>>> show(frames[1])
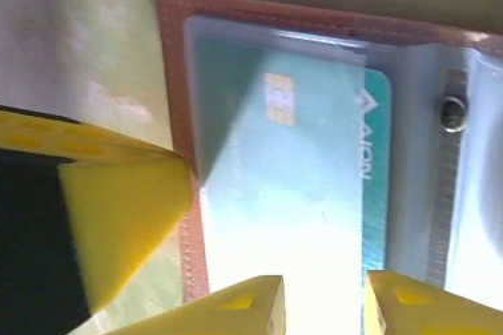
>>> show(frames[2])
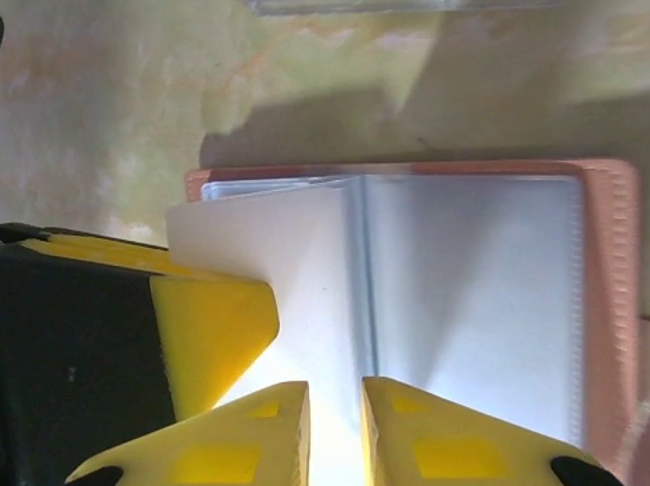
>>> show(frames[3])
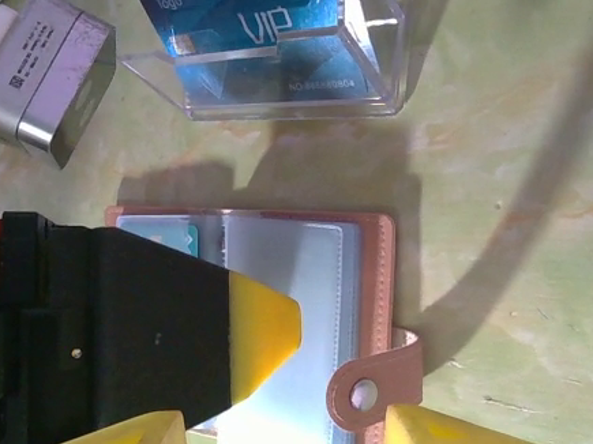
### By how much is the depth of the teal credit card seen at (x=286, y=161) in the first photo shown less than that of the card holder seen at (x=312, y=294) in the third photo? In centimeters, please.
8.5 centimeters

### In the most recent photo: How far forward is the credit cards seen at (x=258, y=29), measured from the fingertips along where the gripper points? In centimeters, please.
13.3 centimeters

